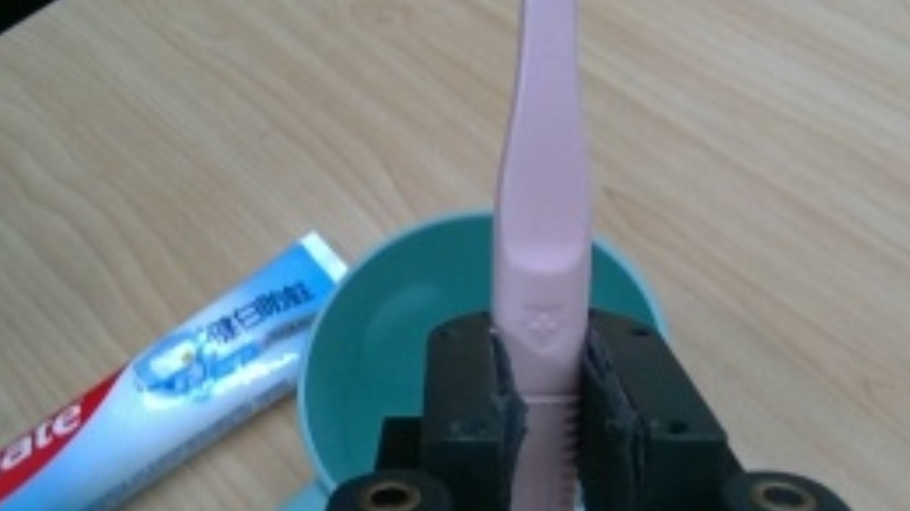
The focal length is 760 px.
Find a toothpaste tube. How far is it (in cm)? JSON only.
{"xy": [222, 365], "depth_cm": 27.5}
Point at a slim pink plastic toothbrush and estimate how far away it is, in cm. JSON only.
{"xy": [540, 215], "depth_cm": 9.0}
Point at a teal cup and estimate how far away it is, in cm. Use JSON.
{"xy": [418, 285], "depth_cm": 20.9}
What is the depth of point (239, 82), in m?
0.38
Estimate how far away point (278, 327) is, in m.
0.28
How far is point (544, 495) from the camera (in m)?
0.10
